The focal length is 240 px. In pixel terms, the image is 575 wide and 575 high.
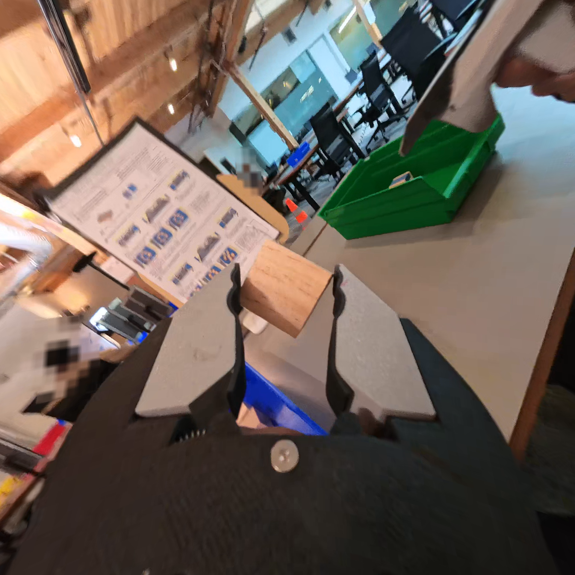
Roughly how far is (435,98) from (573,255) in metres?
0.212

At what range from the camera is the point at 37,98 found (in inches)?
116.82

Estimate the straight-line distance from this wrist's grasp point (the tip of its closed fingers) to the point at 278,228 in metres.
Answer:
0.498

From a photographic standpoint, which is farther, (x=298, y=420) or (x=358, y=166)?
(x=358, y=166)

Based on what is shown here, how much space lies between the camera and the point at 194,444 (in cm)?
5.1

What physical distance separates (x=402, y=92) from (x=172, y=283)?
579.8 cm

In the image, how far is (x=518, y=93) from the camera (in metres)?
0.499

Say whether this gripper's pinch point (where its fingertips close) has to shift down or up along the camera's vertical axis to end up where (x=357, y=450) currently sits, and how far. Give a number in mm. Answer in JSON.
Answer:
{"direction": "down", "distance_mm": 49}

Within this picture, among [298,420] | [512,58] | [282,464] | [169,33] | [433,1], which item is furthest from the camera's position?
[169,33]

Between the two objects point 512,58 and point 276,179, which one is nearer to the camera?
point 512,58

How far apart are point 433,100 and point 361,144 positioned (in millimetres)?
4784

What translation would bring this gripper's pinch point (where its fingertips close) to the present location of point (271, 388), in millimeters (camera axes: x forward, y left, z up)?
(139, 19, -136)

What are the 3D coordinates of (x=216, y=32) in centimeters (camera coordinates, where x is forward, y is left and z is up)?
(473.4, 139.0, 499.8)

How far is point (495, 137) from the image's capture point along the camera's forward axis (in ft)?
1.310

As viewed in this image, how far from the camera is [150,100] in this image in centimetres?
460.6

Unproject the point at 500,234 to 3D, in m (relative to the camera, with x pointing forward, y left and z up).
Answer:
(0.315, -0.279, 0.070)

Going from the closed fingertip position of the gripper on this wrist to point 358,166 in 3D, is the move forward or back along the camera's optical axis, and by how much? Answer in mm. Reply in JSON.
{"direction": "forward", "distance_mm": 483}

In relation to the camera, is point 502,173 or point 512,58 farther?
point 502,173

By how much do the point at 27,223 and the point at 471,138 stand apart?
17.588 ft

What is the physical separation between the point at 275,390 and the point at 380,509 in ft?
0.791

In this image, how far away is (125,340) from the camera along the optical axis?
2.759 metres

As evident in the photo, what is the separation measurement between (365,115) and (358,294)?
4.363 metres

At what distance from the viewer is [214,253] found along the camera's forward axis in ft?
1.932

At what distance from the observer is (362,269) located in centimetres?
48.9

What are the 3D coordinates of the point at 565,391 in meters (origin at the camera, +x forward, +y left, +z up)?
(0.702, -0.808, -0.302)

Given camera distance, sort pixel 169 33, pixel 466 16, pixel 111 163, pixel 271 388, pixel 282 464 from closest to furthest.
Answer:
pixel 282 464 < pixel 271 388 < pixel 111 163 < pixel 466 16 < pixel 169 33

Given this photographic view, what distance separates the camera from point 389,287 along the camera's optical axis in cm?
40.0
